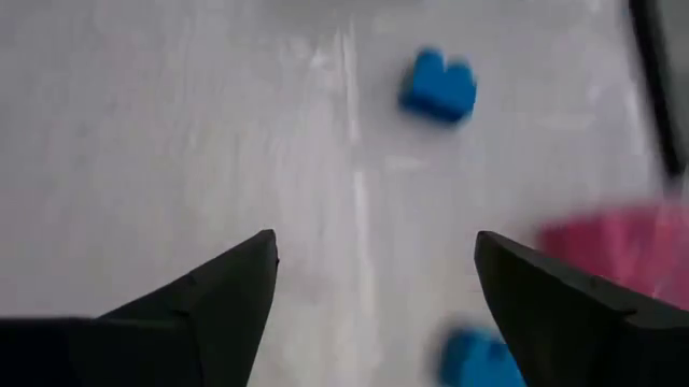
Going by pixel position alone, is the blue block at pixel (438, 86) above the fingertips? Yes.
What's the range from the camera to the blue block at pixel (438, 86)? About 31.8cm.
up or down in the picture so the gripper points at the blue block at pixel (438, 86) Up.
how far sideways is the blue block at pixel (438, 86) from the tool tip Right 7.5cm.
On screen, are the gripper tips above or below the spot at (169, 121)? Below.
